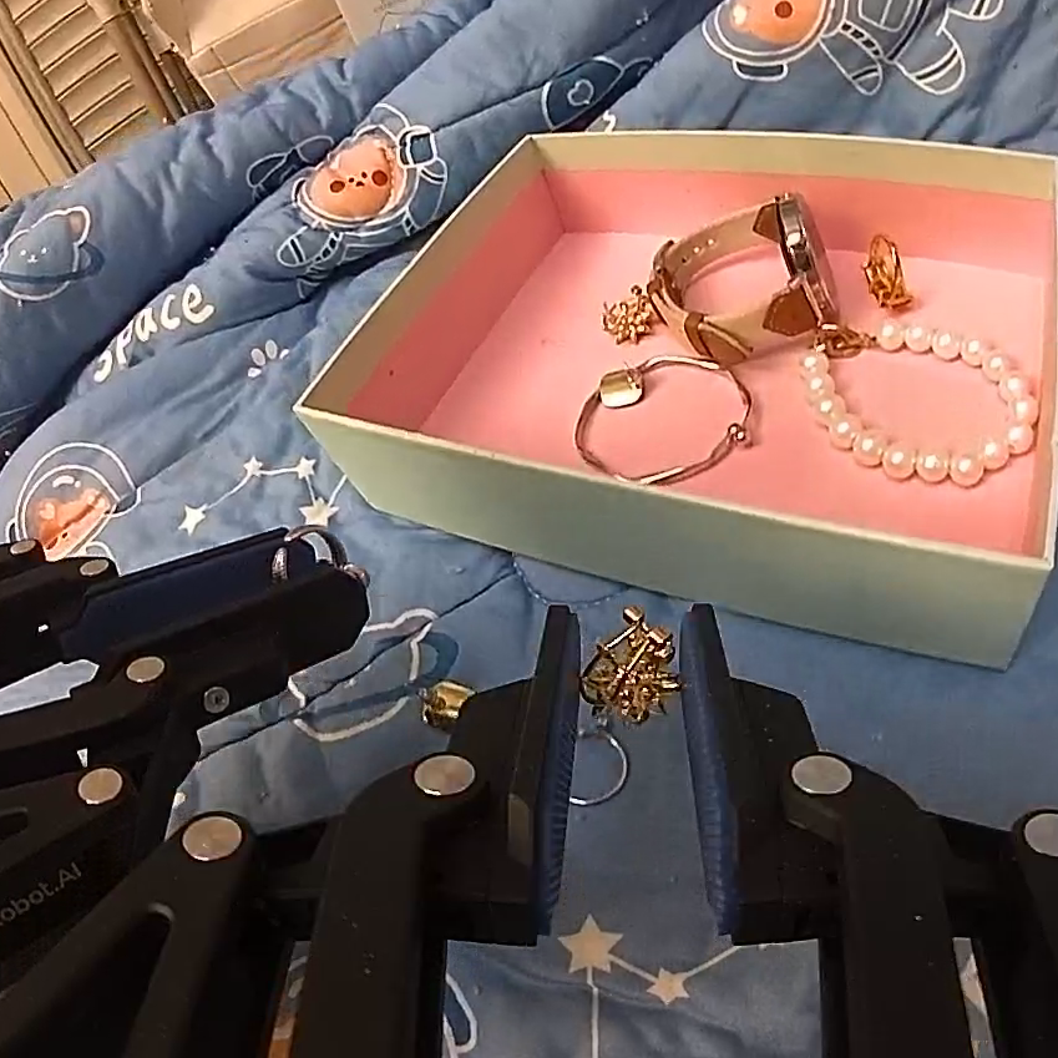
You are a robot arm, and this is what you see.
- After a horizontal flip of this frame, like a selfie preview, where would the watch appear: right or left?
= left
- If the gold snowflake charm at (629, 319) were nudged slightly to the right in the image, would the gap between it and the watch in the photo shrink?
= yes
